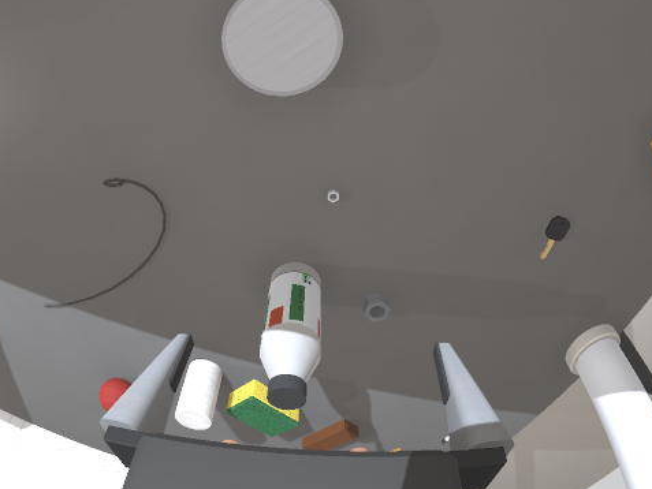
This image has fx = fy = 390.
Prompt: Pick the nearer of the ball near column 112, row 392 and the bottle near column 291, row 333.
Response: The bottle.

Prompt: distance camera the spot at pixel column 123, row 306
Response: 41.3 cm.

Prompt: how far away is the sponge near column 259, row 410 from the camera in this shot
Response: 46.4 cm.

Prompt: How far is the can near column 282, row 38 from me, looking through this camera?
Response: 24.0 cm.

